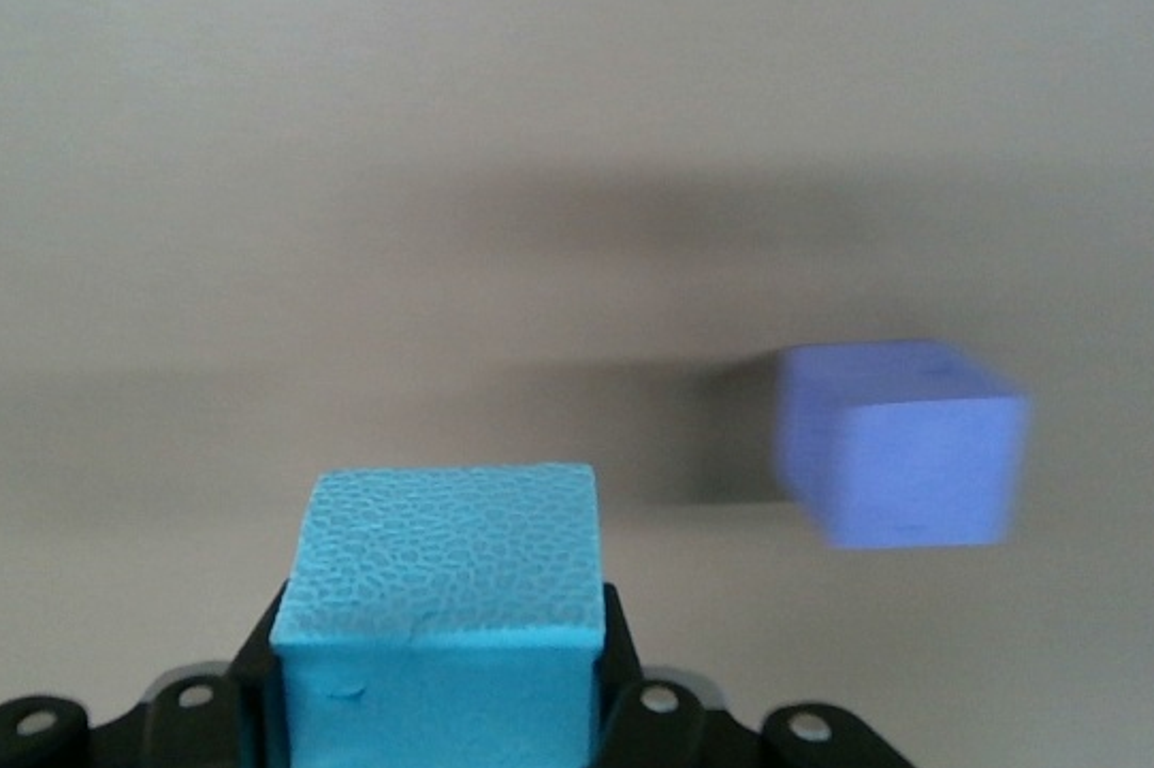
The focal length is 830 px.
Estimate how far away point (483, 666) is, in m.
0.129
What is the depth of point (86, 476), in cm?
36.0
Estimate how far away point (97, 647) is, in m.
0.389
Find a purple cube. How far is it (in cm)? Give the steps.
Location: (901, 446)
Edge pixels: (775, 445), (1024, 445)
Apparent span = 1024 − 775 = 249 px
Real span ≈ 9.3 cm
Depth = focal length × real span / apparent span = 830 × 9.3 / 249 = 31.0 cm
